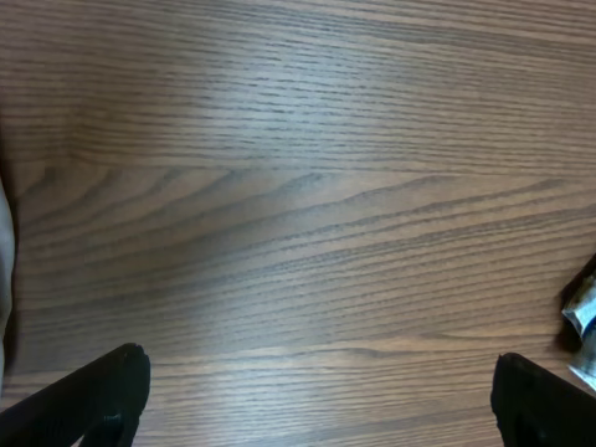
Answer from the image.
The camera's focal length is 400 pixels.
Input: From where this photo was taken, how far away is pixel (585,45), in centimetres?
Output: 26.7 cm, roughly.
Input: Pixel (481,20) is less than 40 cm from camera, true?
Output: Yep
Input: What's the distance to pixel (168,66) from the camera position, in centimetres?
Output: Roughly 22.1 cm.
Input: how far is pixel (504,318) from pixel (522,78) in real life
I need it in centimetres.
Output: Around 18.1 cm.
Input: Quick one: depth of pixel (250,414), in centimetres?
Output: Somewhere near 28.4 cm.
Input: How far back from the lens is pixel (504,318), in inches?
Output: 12.2 in or so.
